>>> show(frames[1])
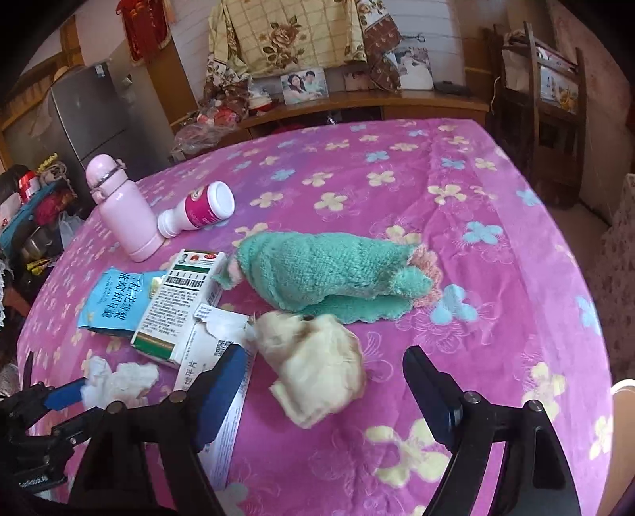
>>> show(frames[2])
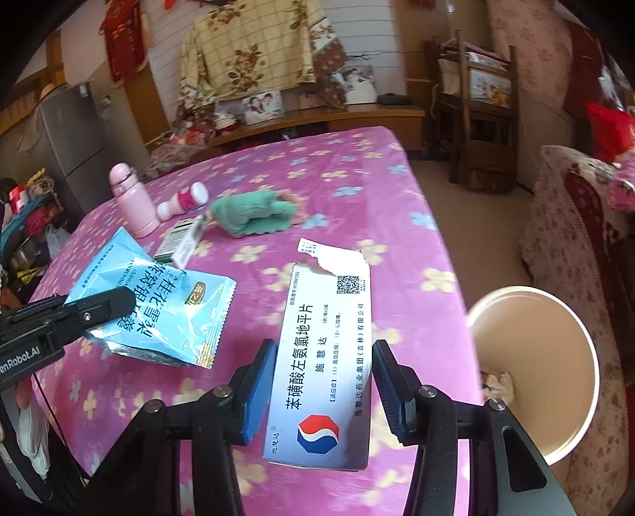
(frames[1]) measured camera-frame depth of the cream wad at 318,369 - 10.5 centimeters
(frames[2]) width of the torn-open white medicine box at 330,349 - 4.4 centimeters
